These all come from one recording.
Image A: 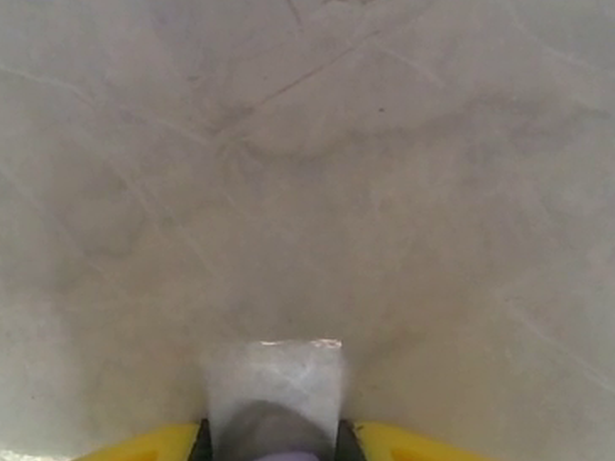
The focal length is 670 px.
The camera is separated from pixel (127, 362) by 8.6 centimeters.
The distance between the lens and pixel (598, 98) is 7.2 centimeters.
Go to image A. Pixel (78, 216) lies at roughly 7.7 centimeters from the camera.
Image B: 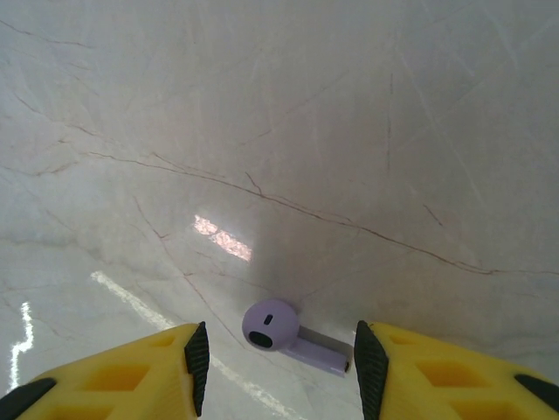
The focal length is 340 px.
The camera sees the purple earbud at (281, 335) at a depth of 9.1 centimeters.
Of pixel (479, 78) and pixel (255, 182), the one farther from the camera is pixel (255, 182).
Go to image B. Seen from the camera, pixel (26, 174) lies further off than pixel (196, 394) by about 4.5 centimeters.
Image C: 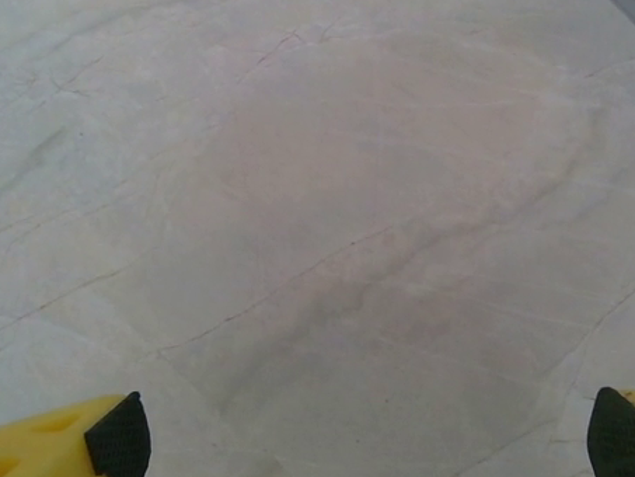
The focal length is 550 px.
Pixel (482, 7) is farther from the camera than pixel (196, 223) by 4.1 centimeters.
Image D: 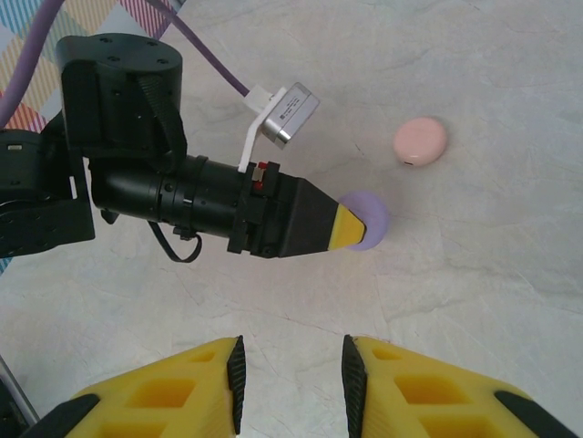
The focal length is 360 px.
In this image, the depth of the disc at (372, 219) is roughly 29.0 centimeters.
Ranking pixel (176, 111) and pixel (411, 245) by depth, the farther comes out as pixel (411, 245).
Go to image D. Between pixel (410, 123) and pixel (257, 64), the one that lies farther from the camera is pixel (257, 64).
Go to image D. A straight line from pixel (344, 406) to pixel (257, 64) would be 45.9 centimeters long.
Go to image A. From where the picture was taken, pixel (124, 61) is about 6.9 centimeters away.
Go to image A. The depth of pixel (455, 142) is 7.4 centimeters.
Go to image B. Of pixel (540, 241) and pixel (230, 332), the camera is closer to pixel (540, 241).
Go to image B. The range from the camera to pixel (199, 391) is 8.5 centimeters.
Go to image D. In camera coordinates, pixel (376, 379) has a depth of 6.6 centimeters.
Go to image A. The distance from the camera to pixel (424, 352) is 8.6 centimeters.
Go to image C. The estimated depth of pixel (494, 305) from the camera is 17.2 centimeters.
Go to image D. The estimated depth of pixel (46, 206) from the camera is 21.6 centimeters.
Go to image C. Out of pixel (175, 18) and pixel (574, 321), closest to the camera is pixel (574, 321).
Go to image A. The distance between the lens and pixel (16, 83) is 7.0 centimeters.
